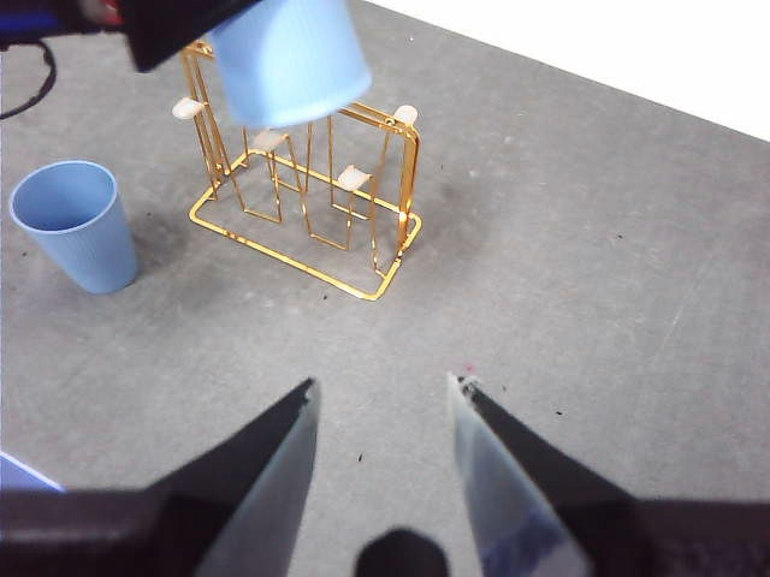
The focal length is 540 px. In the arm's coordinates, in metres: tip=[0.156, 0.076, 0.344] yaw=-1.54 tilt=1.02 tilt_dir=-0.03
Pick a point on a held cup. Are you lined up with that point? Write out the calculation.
Held cup: pixel (290, 61)
Going straight down, the gripper lands: below the image
Error right in the image ≈ -0.050 m
Error up in the image ≈ 0.193 m
Image right, in the arm's axes = (cos(yaw), sin(yaw)) = (cos(-1.54), sin(-1.54)) = (0.031, -1.000)
Image up, in the arm's axes = (-sin(yaw), cos(yaw)) = (1.000, 0.031)
Move = error right × image right + error up × image up = -0.050 × (0.031, -1.000) + 0.193 × (1.000, 0.031) = (0.191, 0.056) m
Goal = tip + move = (0.156, 0.076) + (0.191, 0.056) = (0.347, 0.132) m
Distance to move = √(0.191² + 0.056²) = 0.199 m
Lined up (within 0.02 m)? 0.199 ≥ 0.02, so no
